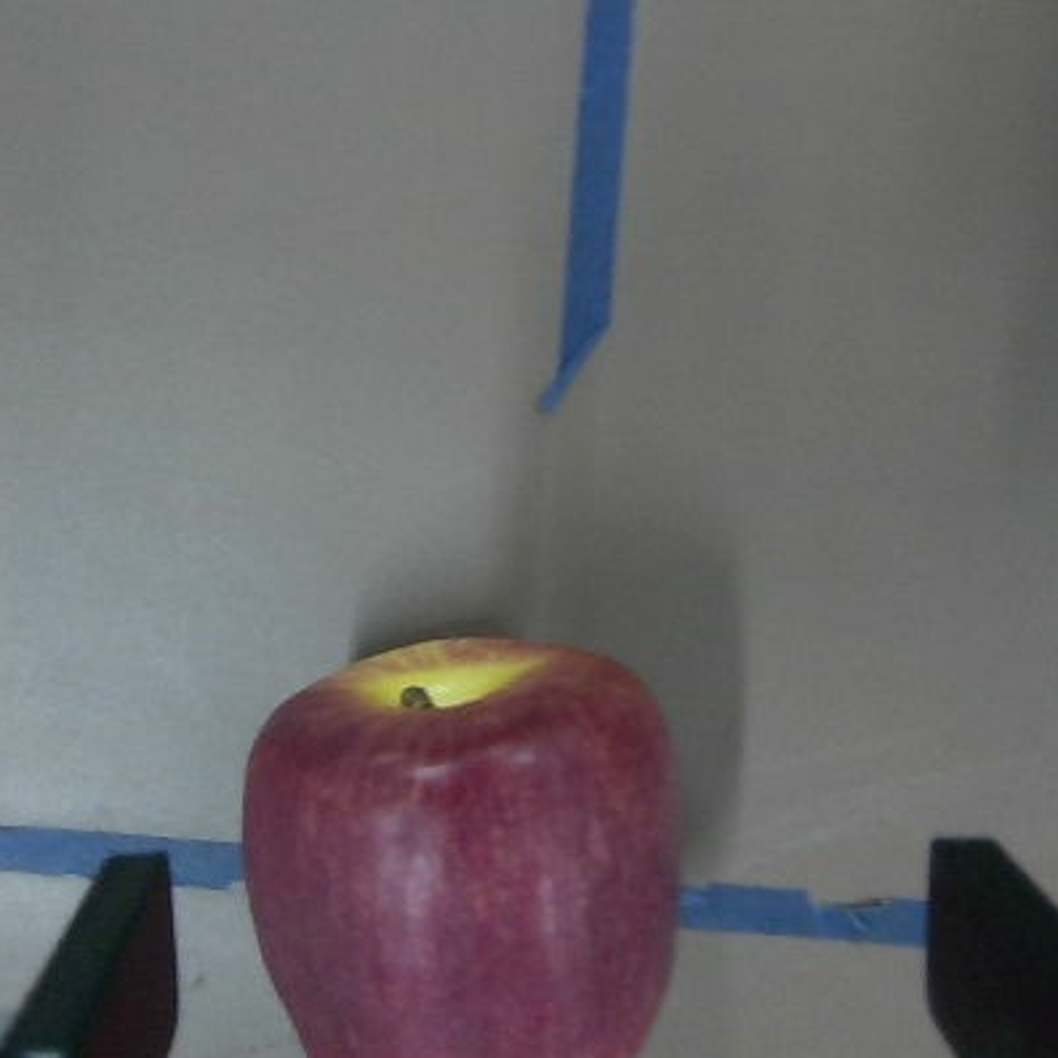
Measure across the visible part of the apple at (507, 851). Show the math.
Physical size ≈ 7.3 cm
Edge pixels: (246, 851), (678, 851)
Apparent size = 678 − 246 = 432 px
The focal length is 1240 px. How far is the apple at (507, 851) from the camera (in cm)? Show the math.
Distance = focal length × physical size ÷ apparent size = 1240 × 7.3 ÷ 432 = 21.0 cm
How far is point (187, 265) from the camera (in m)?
0.253
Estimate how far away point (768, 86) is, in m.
0.248
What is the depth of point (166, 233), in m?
0.253
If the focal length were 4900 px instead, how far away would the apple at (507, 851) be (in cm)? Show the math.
Distance = focal length × physical size ÷ apparent size = 4900 × 7.3 ÷ 432 = 82.8 cm
